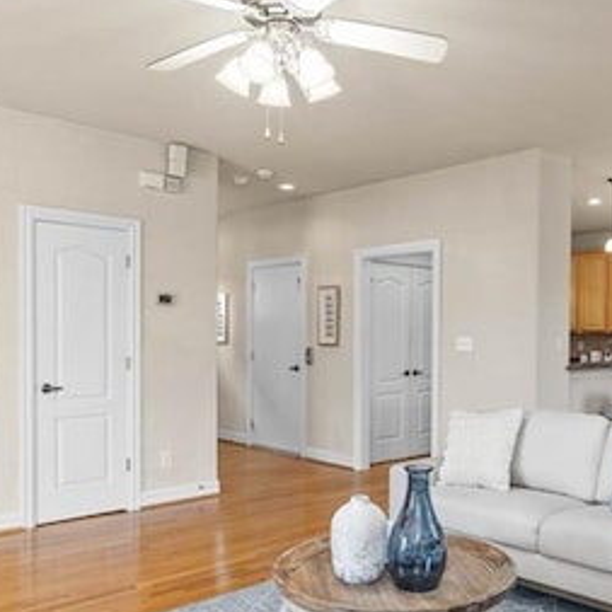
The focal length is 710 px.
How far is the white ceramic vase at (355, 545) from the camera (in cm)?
236.3
